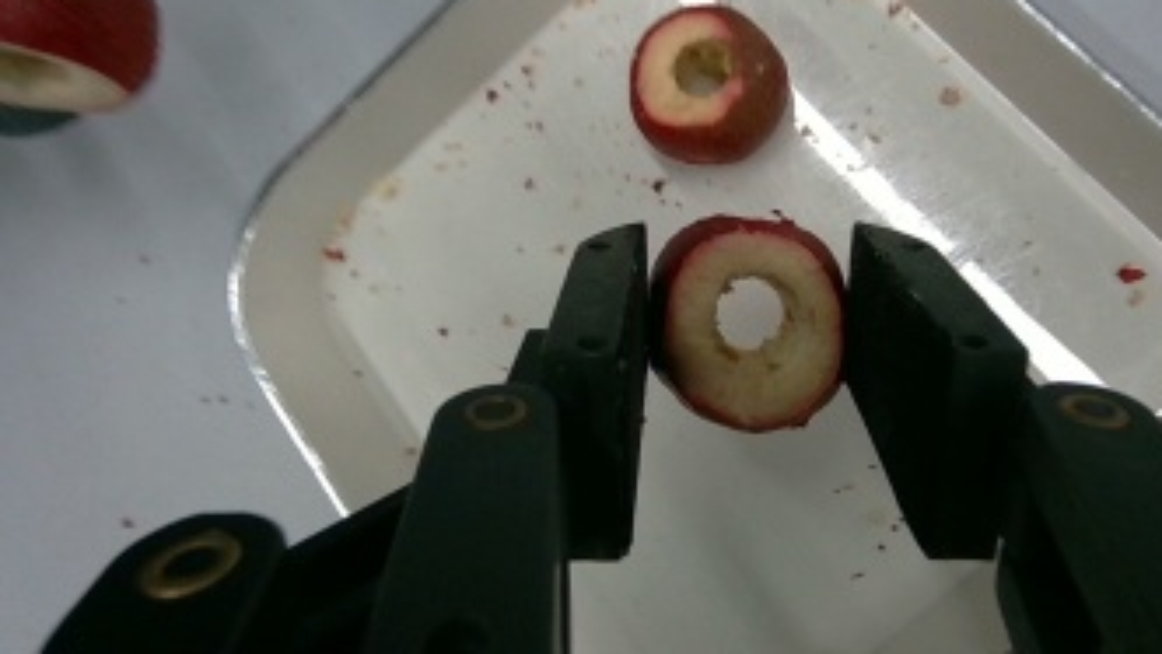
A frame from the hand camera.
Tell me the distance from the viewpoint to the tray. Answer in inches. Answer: 5.4 inches
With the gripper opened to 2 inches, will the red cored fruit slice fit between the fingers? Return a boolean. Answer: true
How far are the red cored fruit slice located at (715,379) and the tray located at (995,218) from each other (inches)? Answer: 3.0 inches
